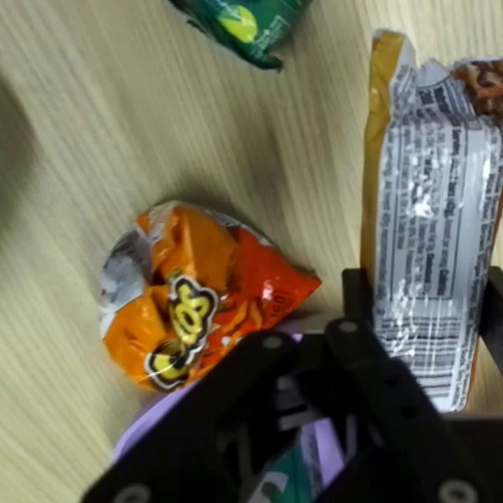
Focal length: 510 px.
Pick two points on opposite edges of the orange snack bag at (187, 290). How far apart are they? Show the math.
Physical size ≈ 8.9 cm
Opposite edges: (113, 360), (254, 227)
Size in pixels = √((254 - 113)² + (360 - 227)²) = 194 px
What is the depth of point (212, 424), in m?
0.09
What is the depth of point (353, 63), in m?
0.23
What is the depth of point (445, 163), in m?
0.14
